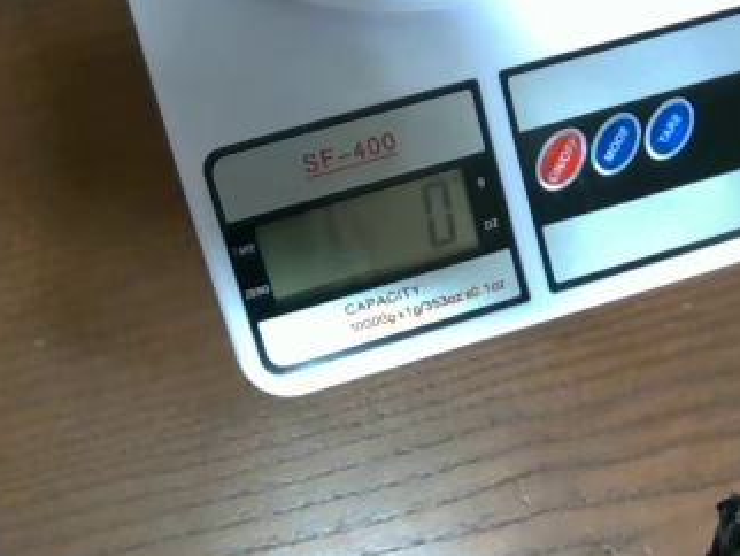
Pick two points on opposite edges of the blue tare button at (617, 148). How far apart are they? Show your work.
True span ≈ 1.4 cm
Endpoints: (617, 116), (617, 173)
Span in pixels = 173 - 116 = 57 px
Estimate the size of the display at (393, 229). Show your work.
True span ≈ 5.2 cm
Endpoints: (264, 267), (470, 208)
Span in pixels = √((470 - 264)² + (267 - 208)²) = 214 px
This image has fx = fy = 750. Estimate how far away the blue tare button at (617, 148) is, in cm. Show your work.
Depth = focal length × true span / span in pixels = 750 × 1.4 / 57 = 18.4 cm
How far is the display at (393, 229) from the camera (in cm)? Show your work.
Depth = focal length × true span / span in pixels = 750 × 5.2 / 214 = 18.2 cm
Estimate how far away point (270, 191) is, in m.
0.176
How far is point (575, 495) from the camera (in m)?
0.203
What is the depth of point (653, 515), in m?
0.205
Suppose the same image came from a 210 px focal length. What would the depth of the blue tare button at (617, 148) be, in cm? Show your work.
Depth = focal length × true span / span in pixels = 210 × 1.4 / 57 = 5.2 cm
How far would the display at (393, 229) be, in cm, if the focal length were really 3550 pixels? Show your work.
Depth = focal length × true span / span in pixels = 3550 × 5.2 / 214 = 86.3 cm
